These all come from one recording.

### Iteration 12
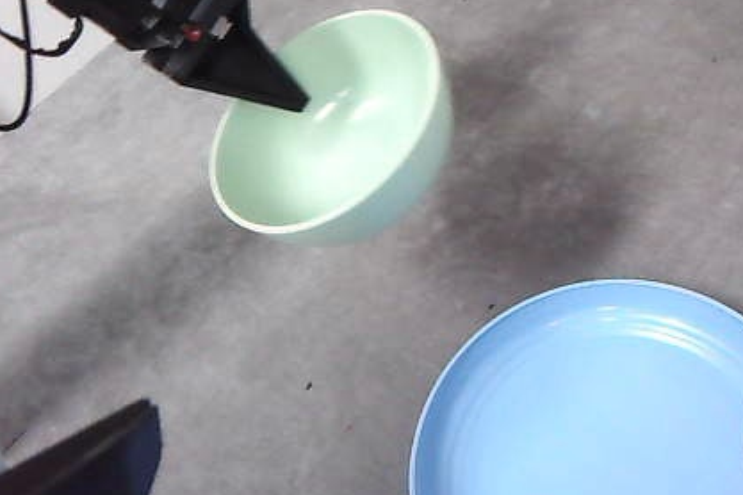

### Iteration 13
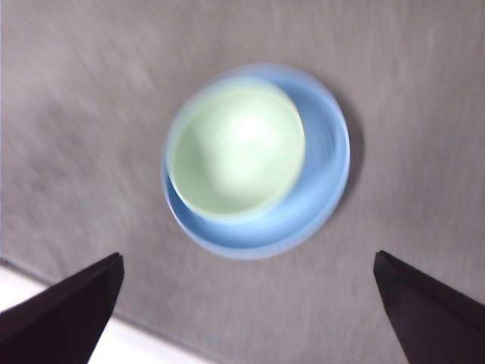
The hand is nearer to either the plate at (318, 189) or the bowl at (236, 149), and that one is the plate.
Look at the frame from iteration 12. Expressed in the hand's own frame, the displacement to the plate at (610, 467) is 7.7 cm right, 18.3 cm down and 22.7 cm forward.
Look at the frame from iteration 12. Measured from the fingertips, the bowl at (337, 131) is 37.1 cm away.
